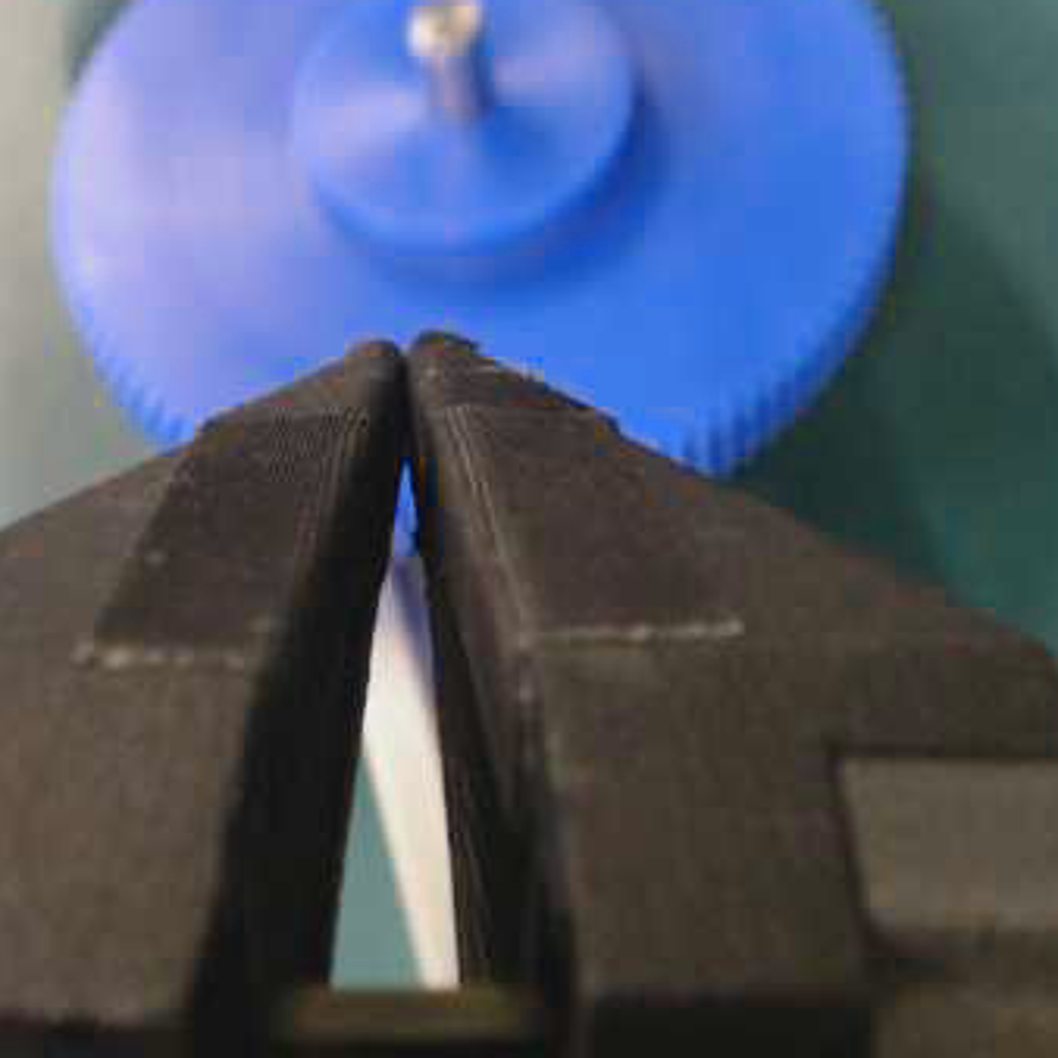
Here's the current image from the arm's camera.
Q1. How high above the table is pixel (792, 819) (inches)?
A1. 10.5

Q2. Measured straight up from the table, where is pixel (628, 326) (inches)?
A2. 2.0

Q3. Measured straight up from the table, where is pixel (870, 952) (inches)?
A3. 10.5

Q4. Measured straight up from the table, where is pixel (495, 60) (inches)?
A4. 2.4

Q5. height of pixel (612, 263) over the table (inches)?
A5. 2.0

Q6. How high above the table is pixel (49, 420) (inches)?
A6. 0.0

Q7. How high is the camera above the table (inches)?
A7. 12.8

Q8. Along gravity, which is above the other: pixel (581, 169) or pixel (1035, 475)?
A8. pixel (581, 169)

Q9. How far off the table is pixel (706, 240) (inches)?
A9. 2.0

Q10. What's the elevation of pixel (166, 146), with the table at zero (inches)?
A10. 2.1

